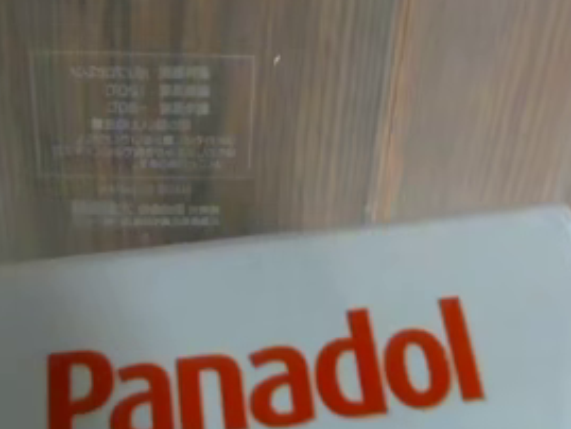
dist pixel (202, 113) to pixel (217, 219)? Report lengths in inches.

1.1in

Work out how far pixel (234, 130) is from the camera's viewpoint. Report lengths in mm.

160mm

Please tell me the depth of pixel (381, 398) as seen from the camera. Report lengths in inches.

2.5in

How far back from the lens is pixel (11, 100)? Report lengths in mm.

152mm

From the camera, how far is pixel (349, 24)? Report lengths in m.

0.152m

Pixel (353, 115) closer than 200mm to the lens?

Yes

